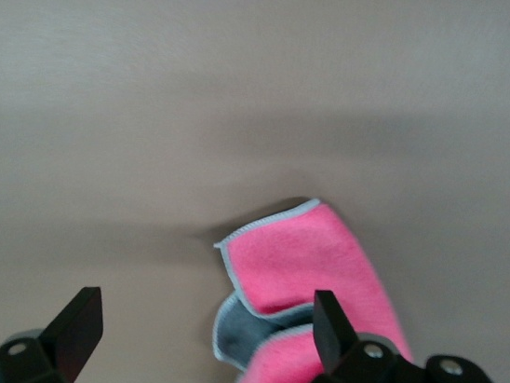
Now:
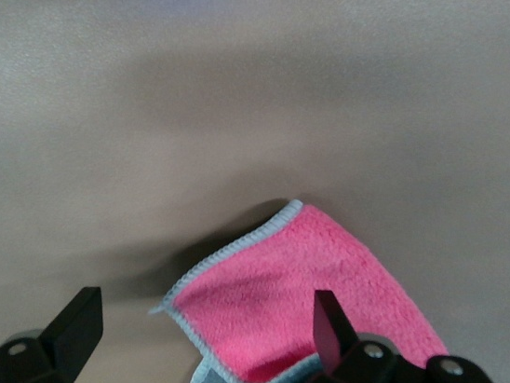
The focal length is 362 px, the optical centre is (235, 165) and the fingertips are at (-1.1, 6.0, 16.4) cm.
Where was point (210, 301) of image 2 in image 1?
[248, 252]
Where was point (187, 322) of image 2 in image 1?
[231, 263]
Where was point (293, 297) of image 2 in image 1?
[301, 264]
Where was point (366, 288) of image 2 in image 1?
[350, 265]
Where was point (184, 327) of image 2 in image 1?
[228, 266]
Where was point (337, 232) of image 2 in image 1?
[338, 223]
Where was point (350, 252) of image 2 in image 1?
[344, 238]
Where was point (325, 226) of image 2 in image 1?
[331, 218]
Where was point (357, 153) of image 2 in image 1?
[362, 177]
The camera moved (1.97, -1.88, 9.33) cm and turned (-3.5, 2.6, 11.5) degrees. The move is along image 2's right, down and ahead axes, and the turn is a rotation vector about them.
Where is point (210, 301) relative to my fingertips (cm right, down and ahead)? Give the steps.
Same point in image 1: (248, 252)
Lens distortion: small
Corrected for the turn = (248, 252) rotated by (3.5, -2.6, -11.5) degrees = (246, 226)
Shift in y = 226 − 301 = -75 px
Pixels from centre = 226 − 165 = 61 px
Depth = (focal length × move down − pixels from centre × move ahead) ÷ shift = (362 × (-1.88) − 61 × 9.33) ÷ (-75) = (-680.56 − 569.13) ÷ (-75) = -1249.69 ÷ (-75) = 16.7 cm
Right of the camera = (x − centre x) × depth ÷ focal length = (210 − 235) × 16.7 ÷ 362 = -1.2 cm
Down from the camera = (y − centre y) × depth ÷ focal length = (301 − 165) × 16.7 ÷ 362 = 6.3 cm
From the fingertips = (right, down, depth) − fingertips = (-1.2, 6.3, 16.7) − (-1.1, 6.0, 16.4) = (-0.1, 0.3, 0.3) cm
Between the fingers? yes
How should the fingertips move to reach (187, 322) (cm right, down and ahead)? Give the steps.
Same point in image 1: (231, 263)
Lens distortion: small
Corrected for the turn = (231, 263) rotated by (3.5, -2.6, -11.5) degrees = (232, 240)
Shift in y = 240 − 322 = -82 px
Pixels from centre = 240 − 165 = 75 px
Depth = (focal length × move down − pixels from centre × move ahead) ÷ shift = (362 × (-1.88) − 75 × 9.33) ÷ (-82) = (-680.56 − 699.75) ÷ (-82) = -1380.31 ÷ (-82) = 16.8 cm
Right of the camera = (x − centre x) × depth ÷ focal length = (187 − 235) × 16.8 ÷ 362 = -2.2 cm
Down from the camera = (y − centre y) × depth ÷ focal length = (322 − 165) × 16.8 ÷ 362 = 7.3 cm
From the fingertips = (right, down, depth) − fingertips = (-2.2, 7.3, 16.8) − (-1.1, 6.0, 16.4) = (-1.1, 1.3, 0.4) cm
Between the fingers? maybe
